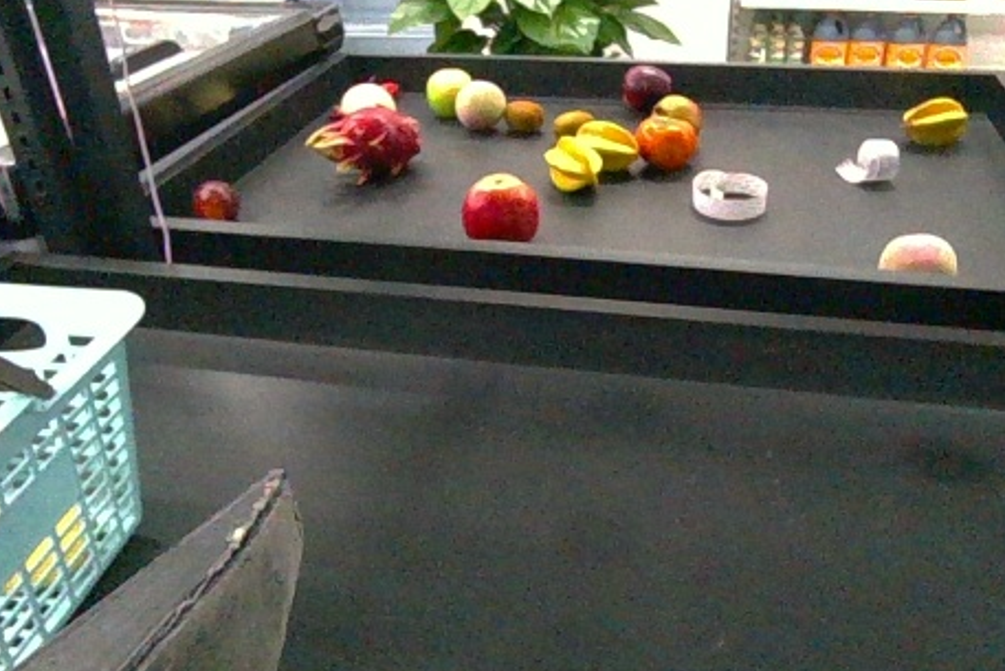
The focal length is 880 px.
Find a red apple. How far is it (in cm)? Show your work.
Position in the image: (502, 203)
Opposite edges: (462, 206), (537, 206)
Span in pixels = 537 - 462 = 75 px
Physical span ~ 8.9 cm
Distance = focal length * physical span / span in pixels = 880 * 8.9 / 75 = 104.4 cm
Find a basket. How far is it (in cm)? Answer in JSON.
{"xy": [3, 500], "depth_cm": 48.0}
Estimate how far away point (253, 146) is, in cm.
127.5
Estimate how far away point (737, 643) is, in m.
0.58
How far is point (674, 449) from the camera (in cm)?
74.6
